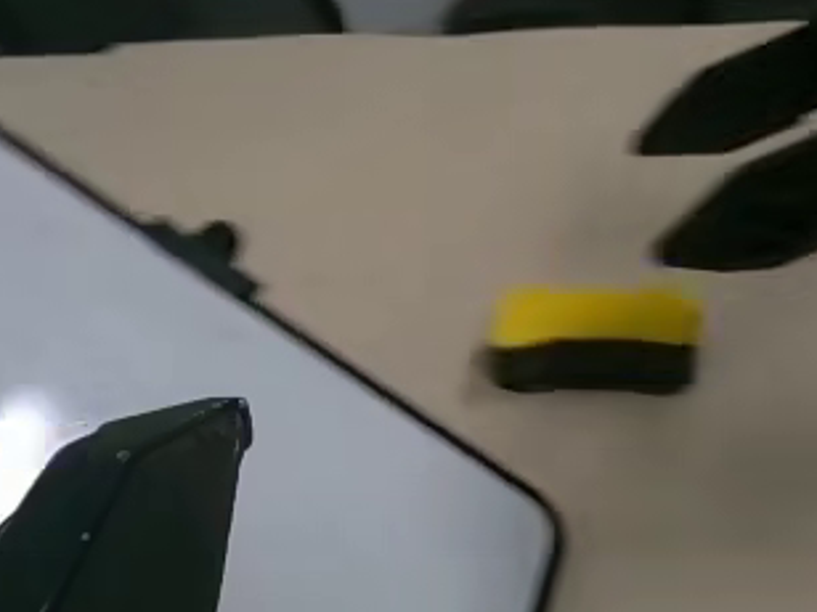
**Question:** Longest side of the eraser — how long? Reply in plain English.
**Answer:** It's 7.3 cm long.

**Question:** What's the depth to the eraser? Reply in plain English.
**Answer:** Somewhere near 36.6 cm.

